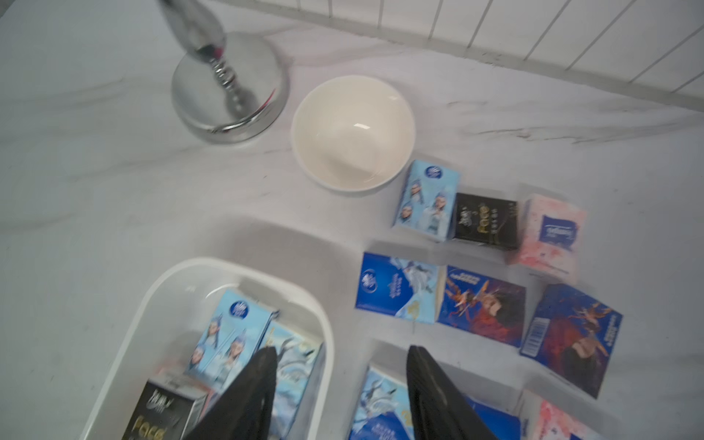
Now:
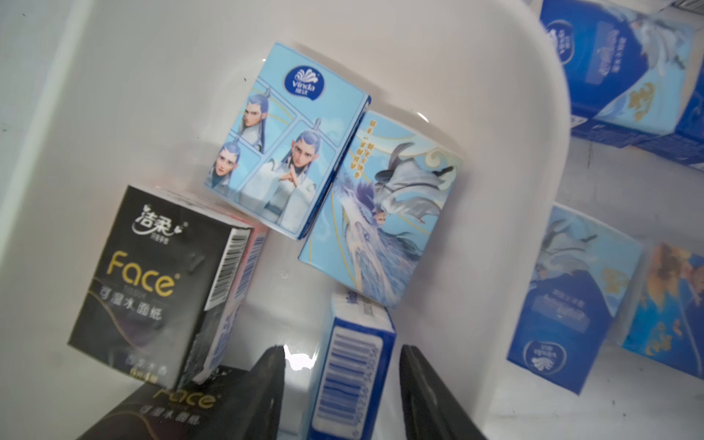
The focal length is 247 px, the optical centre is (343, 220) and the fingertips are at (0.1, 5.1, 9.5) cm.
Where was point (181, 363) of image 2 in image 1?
out of view
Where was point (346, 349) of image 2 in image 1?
out of view
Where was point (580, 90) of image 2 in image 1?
[382, 305]
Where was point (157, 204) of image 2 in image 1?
[160, 389]
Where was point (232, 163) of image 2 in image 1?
[200, 355]
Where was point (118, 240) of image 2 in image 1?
[139, 411]
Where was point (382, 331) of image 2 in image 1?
out of view
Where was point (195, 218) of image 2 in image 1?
[177, 396]
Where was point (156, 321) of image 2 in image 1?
out of view
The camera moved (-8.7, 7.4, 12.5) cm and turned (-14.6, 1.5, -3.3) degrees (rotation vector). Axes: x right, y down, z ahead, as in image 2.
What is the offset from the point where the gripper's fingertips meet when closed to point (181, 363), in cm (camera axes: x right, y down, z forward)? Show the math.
Same point in image 1: out of view, so can't triangulate
Depth ~ 9.8 cm
Right of the camera ~ -6.4 cm
Down from the camera ~ 5.3 cm
Offset = (right, down, depth) - fingertips = (-6.4, 5.3, 9.8) - (0.1, 5.1, 9.5) = (-6.5, 0.2, 0.3) cm
Between the fingers? no
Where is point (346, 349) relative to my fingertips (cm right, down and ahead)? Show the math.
Same point in image 1: out of view, so can't triangulate
Depth ~ 8.7 cm
Right of the camera ~ 0.1 cm
Down from the camera ~ 4.2 cm
Offset = (right, down, depth) - fingertips = (0.1, 4.2, 8.7) - (0.1, 5.1, 9.5) = (0.0, -0.9, -0.8) cm
Between the fingers? maybe
